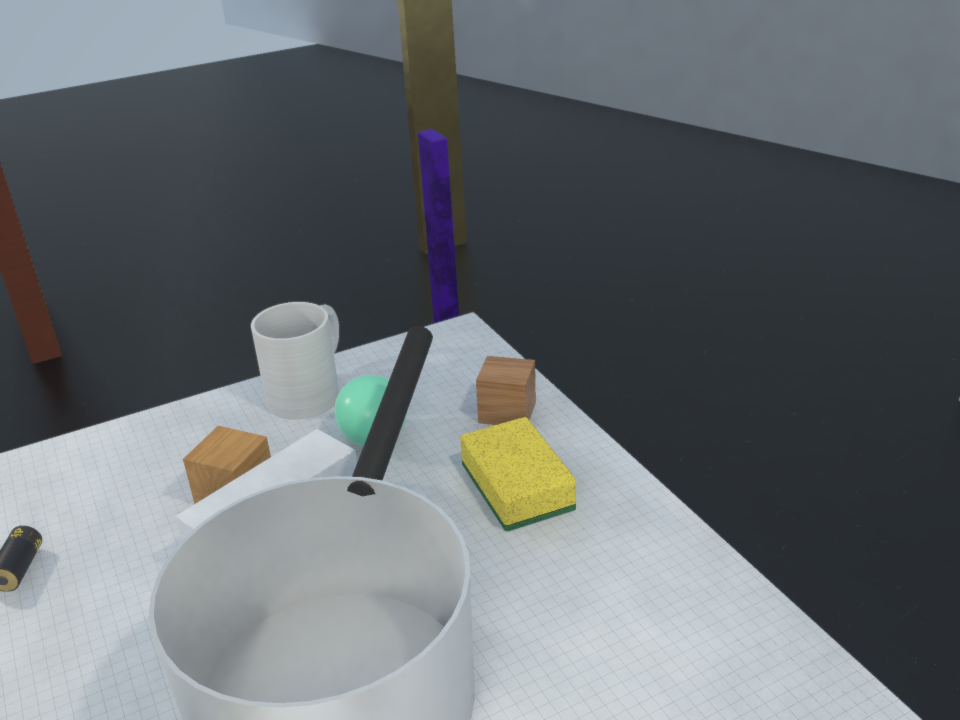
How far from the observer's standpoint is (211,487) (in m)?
0.848

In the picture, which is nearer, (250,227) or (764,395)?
(764,395)

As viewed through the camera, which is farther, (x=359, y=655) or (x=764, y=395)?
(x=764, y=395)

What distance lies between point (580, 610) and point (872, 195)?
2827 millimetres

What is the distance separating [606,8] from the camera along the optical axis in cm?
389.1

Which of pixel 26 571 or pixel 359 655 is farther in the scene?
pixel 26 571

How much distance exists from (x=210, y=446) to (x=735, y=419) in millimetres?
1578

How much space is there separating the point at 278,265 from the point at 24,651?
2.318 meters

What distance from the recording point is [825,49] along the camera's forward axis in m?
3.371

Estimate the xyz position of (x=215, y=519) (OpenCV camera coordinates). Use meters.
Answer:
(-0.181, 0.109, 0.681)

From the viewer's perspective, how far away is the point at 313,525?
0.728m

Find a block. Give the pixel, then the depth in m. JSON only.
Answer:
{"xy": [505, 390], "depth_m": 0.925}

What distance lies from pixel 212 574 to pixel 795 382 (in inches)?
74.01

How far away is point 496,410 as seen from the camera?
0.940 metres

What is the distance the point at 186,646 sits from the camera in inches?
26.34

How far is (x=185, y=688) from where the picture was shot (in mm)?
568

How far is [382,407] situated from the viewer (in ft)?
2.496

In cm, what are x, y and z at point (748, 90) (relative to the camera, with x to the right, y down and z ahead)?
(98.0, -98.4, 362.9)

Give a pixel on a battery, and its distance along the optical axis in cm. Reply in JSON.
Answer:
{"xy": [17, 556], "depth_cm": 79.2}
